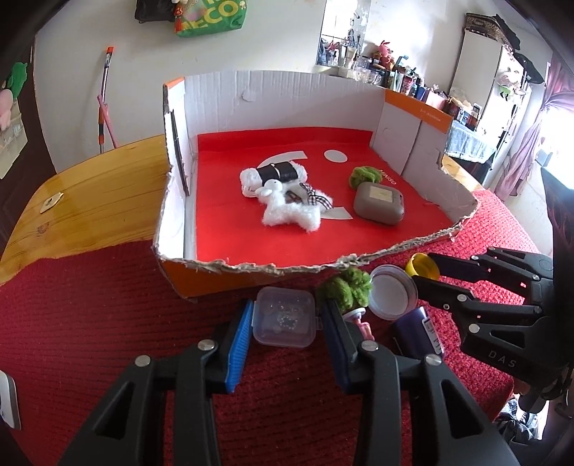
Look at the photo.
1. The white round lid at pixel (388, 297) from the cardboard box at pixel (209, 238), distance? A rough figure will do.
140 mm
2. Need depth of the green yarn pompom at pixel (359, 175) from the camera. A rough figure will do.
215 mm
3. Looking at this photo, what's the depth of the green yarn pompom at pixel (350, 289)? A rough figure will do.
121 mm
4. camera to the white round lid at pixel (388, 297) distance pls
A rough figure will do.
144 mm
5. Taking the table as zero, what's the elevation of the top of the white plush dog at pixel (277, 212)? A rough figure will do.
24 mm
